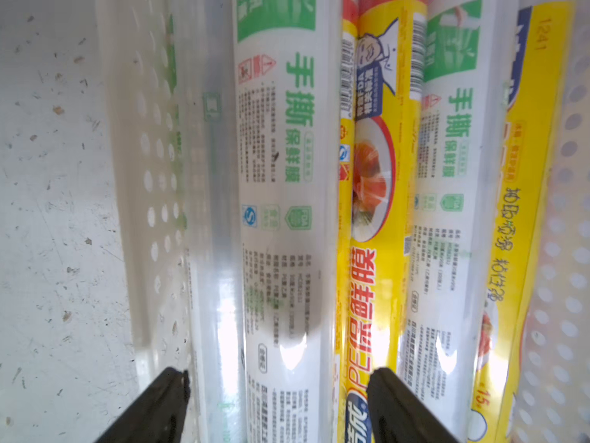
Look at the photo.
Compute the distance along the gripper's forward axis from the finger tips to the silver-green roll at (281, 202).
That'd be 38 mm.
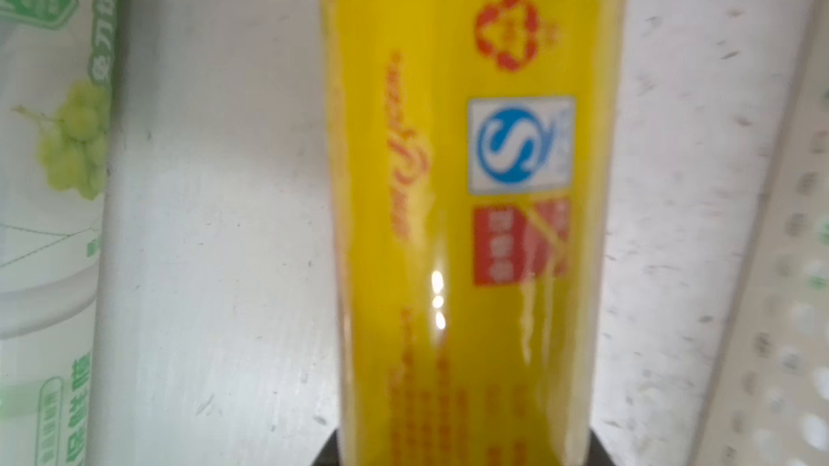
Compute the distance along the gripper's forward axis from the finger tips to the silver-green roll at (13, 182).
That'd be 51 mm.
